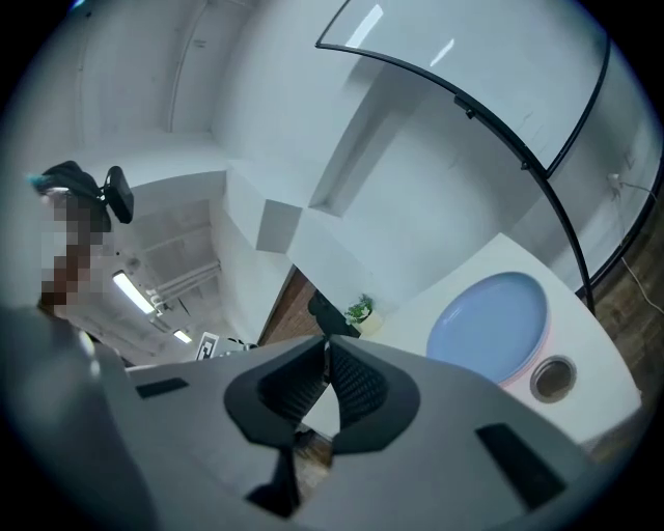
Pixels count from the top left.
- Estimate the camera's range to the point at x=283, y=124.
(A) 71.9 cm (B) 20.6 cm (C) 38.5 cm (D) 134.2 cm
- (A) 71.9 cm
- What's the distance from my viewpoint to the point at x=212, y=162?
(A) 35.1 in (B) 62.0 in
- (A) 35.1 in
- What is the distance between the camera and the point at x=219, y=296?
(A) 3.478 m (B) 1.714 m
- (A) 3.478 m
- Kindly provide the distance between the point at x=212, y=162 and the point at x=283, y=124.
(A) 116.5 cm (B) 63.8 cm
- (B) 63.8 cm
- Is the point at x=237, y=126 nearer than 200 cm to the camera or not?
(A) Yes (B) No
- (A) Yes
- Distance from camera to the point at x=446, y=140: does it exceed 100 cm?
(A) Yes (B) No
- (B) No
